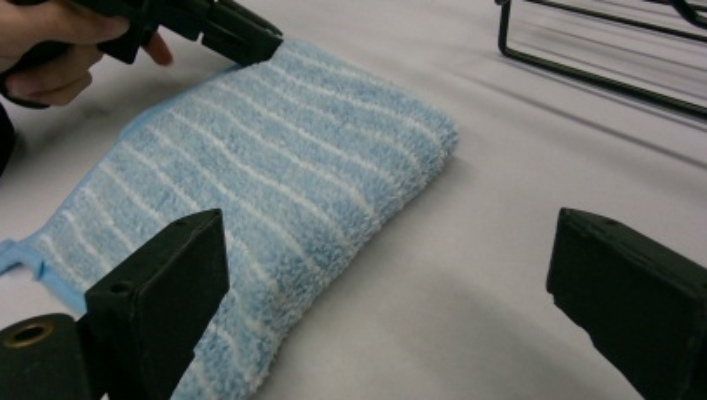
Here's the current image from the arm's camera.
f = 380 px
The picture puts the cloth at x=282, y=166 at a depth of 17.0 centimeters.
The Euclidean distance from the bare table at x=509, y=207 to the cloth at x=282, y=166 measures 9.9 centimeters.
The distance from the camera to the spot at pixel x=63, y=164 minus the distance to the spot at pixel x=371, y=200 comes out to 7.6 centimeters.
